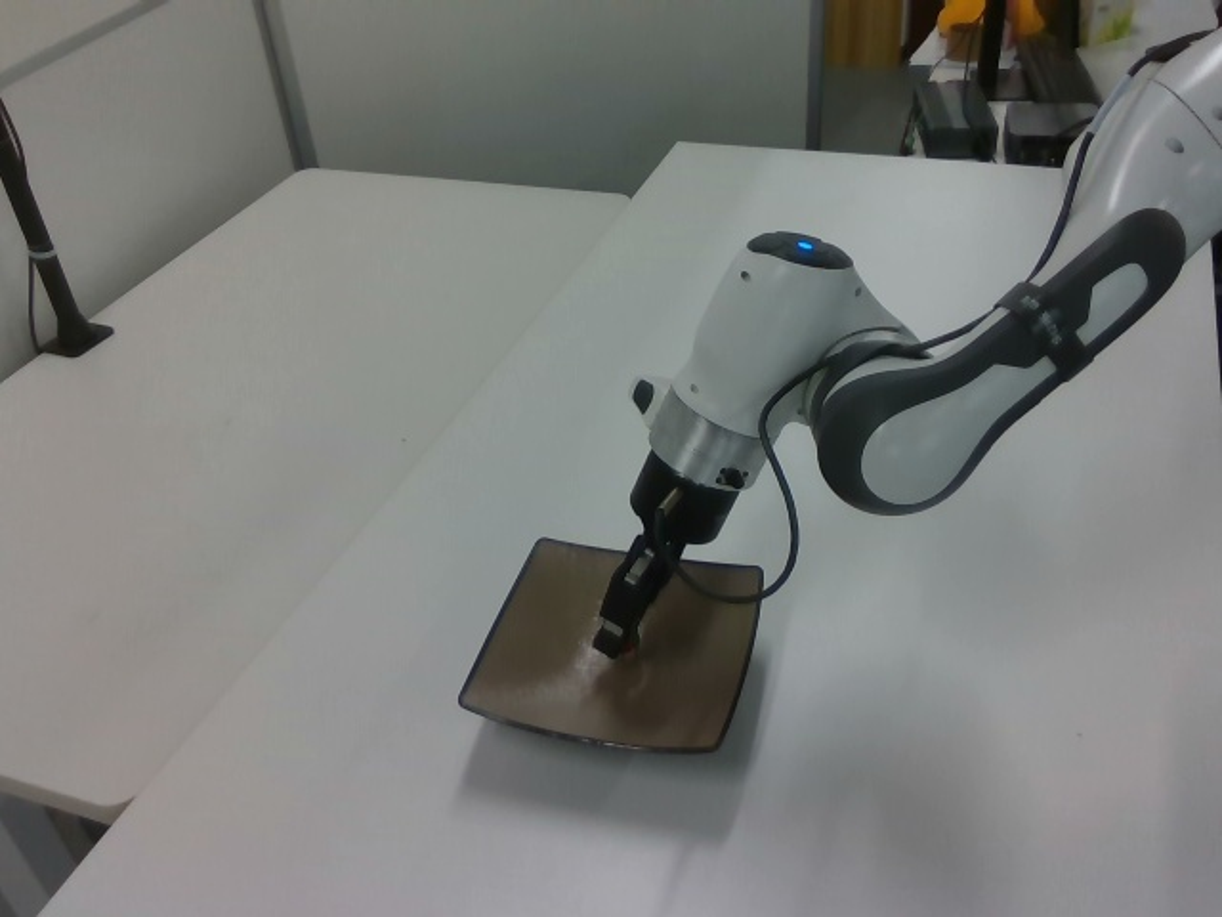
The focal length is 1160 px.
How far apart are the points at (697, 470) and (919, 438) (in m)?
0.167
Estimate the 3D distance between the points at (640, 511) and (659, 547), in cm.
3.0
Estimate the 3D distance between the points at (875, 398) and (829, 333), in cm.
8.4
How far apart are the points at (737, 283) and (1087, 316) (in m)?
0.219
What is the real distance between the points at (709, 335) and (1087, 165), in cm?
26.3
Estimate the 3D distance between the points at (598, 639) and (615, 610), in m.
0.063
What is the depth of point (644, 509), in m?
0.858
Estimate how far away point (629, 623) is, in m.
0.873
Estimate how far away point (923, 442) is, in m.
0.718
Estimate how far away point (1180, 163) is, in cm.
71.1
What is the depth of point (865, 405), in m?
0.725
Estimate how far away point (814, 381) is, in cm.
80.5
